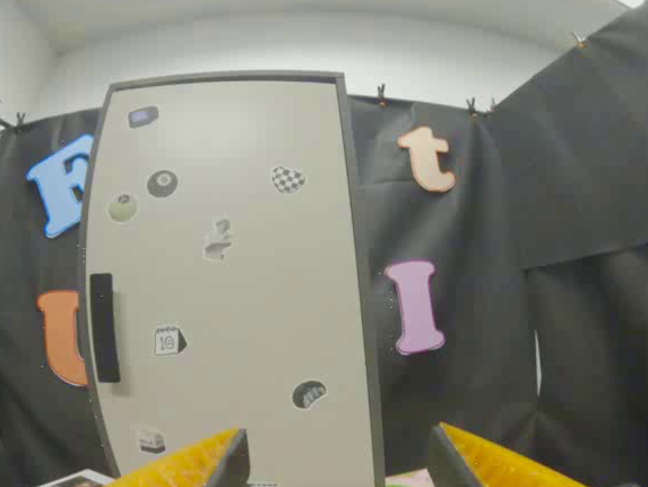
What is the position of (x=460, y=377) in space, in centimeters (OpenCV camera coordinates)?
(46.9, 51.1, 109.7)

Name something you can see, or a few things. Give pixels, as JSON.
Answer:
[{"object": "black handle", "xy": [104, 326]}, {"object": "tall grey shoe cabinet", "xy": [235, 307]}, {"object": "white printed sheet", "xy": [92, 479]}]

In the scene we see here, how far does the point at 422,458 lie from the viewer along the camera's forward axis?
1019 mm

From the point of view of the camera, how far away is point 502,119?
3.233ft

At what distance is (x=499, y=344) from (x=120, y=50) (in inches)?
88.83

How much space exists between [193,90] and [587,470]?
1390 mm

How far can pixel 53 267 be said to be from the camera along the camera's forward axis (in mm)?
905

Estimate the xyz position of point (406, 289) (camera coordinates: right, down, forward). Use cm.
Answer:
(26.9, 16.7, 115.7)

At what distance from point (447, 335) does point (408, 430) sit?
399mm

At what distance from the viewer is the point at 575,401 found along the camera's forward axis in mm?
731

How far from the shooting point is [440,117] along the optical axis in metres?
1.323

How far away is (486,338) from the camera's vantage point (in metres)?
1.078

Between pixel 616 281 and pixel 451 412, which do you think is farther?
pixel 451 412

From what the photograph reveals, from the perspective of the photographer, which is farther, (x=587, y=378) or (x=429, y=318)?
(x=429, y=318)

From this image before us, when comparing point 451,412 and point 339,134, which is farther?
point 451,412

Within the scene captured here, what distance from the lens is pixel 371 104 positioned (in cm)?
133.1

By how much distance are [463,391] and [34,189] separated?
170.8 centimetres

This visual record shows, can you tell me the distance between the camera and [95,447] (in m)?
0.751
